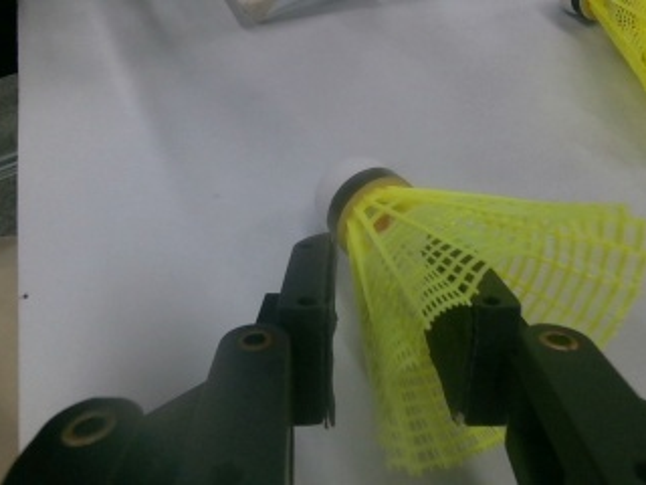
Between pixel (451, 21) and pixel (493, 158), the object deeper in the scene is pixel (451, 21).
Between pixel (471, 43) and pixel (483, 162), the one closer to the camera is pixel (483, 162).
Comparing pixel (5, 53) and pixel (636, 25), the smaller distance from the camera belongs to pixel (636, 25).
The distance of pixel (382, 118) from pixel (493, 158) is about 45 millimetres.
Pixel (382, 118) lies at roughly 171 millimetres from the camera.
